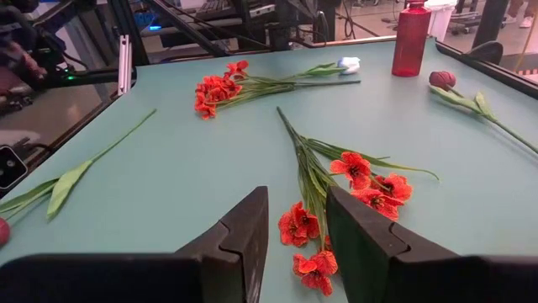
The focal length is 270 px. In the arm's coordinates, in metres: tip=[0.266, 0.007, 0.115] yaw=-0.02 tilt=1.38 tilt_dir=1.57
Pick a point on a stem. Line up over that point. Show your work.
Stem: pixel (508, 130)
Where the gripper would land: below the picture
Error right in the picture ≈ 0.274 m
Error up in the picture ≈ 0.219 m
Picture right, in the arm's axes = (cos(yaw), sin(yaw)) = (cos(-0.02), sin(-0.02)) = (1.000, -0.020)
Picture up, in the arm's axes = (-sin(yaw), cos(yaw)) = (0.020, 1.000)
Move = error right × picture right + error up × picture up = 0.274 × (1.000, -0.020) + 0.219 × (0.020, 1.000) = (0.278, 0.214) m
Goal = tip + move = (0.266, 0.007) + (0.278, 0.214) = (0.544, 0.221) m
Distance to move = √(0.278² + 0.214²) = 0.351 m
Already lined up (within 0.02 m)? 0.351 ≥ 0.02, so no
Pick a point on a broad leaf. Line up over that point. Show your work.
Broad leaf: pixel (42, 189)
Where the gripper would land: below the picture
Error right in the picture ≈ -0.315 m
Error up in the picture ≈ 0.178 m
Picture right, in the arm's axes = (cos(yaw), sin(yaw)) = (cos(-0.02), sin(-0.02)) = (1.000, -0.020)
Picture up, in the arm's axes = (-sin(yaw), cos(yaw)) = (0.020, 1.000)
Move = error right × picture right + error up × picture up = -0.315 × (1.000, -0.020) + 0.178 × (0.020, 1.000) = (-0.311, 0.184) m
Goal = tip + move = (0.266, 0.007) + (-0.311, 0.184) = (-0.045, 0.191) m
Distance to move = √((-0.311)² + 0.184²) = 0.361 m
Already lined up (within 0.02 m)? 0.361 ≥ 0.02, so no
